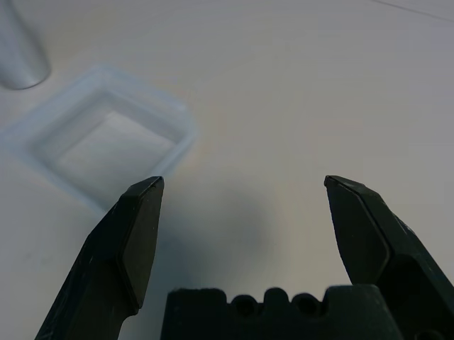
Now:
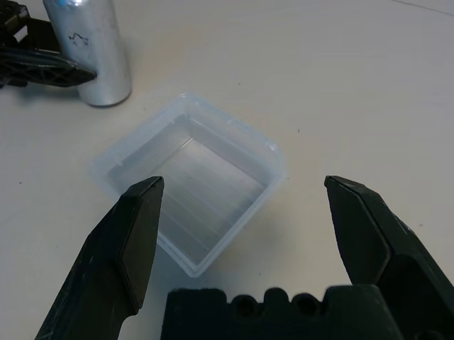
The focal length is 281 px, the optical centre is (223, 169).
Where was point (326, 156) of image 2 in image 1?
[242, 116]
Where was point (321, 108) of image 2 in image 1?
[239, 74]
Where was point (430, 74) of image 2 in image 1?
[337, 40]
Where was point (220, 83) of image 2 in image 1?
[145, 58]
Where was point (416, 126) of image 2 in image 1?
[322, 85]
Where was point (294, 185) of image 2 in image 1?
[211, 145]
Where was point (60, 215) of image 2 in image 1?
out of view
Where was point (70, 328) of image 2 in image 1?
on the gripper
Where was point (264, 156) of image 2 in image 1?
[183, 121]
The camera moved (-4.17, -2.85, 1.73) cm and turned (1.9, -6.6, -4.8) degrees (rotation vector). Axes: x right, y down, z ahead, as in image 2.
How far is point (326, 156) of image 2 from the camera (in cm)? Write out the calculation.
In image 1: (242, 116)
Lens distortion: small
Without the rotation = (242, 116) rotated by (-1.9, 6.6, 4.8) degrees = (279, 128)
Parallax in x = 279 − 326 = -47 px
Pixels from centre = 279 − 223 = 56 px
Depth = (focal length × move right − pixels from centre × move ahead) / parallax = (281 × (-4.17) − 56 × 1.73) / (-47) = (-1171.77 − 96.88) / (-47) = -1268.65 / (-47) = 27.0 cm
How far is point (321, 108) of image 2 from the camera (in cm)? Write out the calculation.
In image 1: (239, 74)
Lens distortion: small
Without the rotation = (239, 74) rotated by (-1.9, 6.6, 4.8) degrees = (279, 86)
Parallax in x = 279 − 321 = -42 px
Pixels from centre = 279 − 223 = 56 px
Depth = (focal length × move right − pixels from centre × move ahead) / parallax = (281 × (-4.17) − 56 × 1.73) / (-42) = (-1171.77 − 96.88) / (-42) = -1268.65 / (-42) = 30.2 cm
